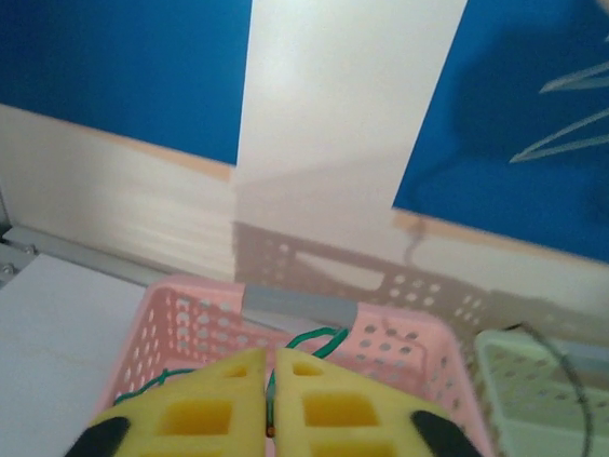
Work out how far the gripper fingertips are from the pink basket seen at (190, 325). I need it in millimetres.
227 millimetres
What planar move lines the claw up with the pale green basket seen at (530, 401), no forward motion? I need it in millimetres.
Right by 192 millimetres, then down by 185 millimetres
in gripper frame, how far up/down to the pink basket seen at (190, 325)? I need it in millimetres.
Down by 136 millimetres
